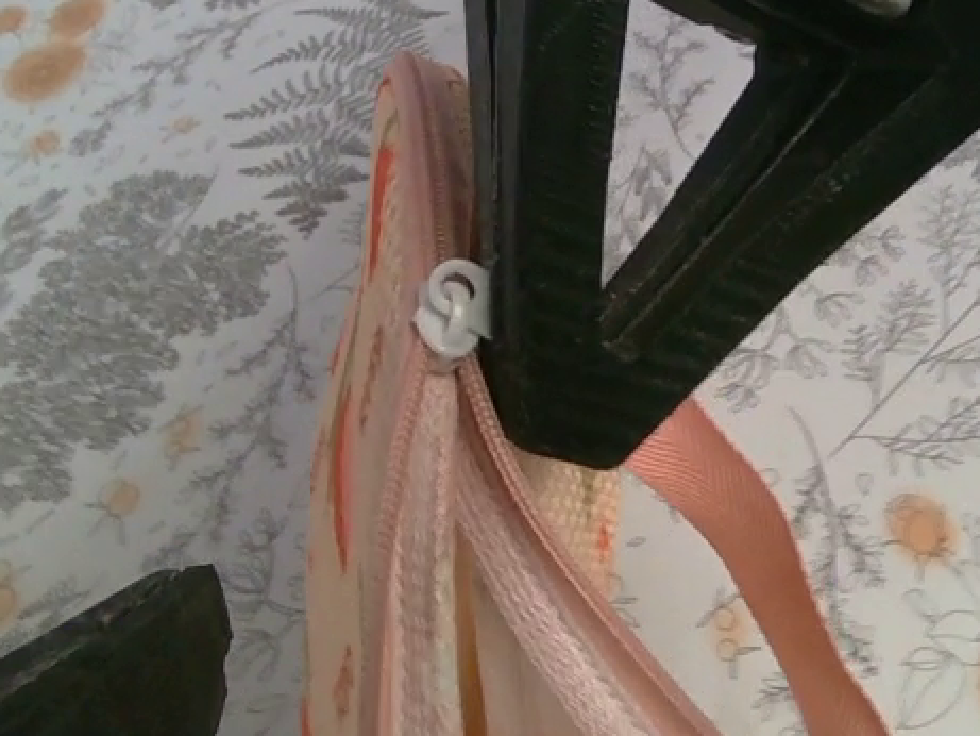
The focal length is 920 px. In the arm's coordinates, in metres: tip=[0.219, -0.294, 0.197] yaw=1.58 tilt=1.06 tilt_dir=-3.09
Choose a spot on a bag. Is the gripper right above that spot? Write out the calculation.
Bag: at (417, 624)
Where the gripper would land: (645, 639)
Offset right in the picture ≈ -0.022 m
Offset up in the picture ≈ -0.002 m
Picture right, in the arm's axes = (cos(yaw), sin(yaw)) = (cos(1.58), sin(1.58)) = (-0.009, 1.000)
Picture up, in the arm's axes = (-sin(yaw), cos(yaw)) = (-1.000, -0.009)
Move = offset right × picture right + offset up × picture up = -0.022 × (-0.009, 1.000) + (-0.002) × (-1.000, -0.009) = (0.002, -0.022) m
New position = tip + move = (0.219, -0.294) + (0.002, -0.022) = (0.221, -0.316) m
Length of the move = √(0.002² + (-0.022)²) = 0.022 m
Lined up (within 0.02 m)? 0.022 ≥ 0.02, so no
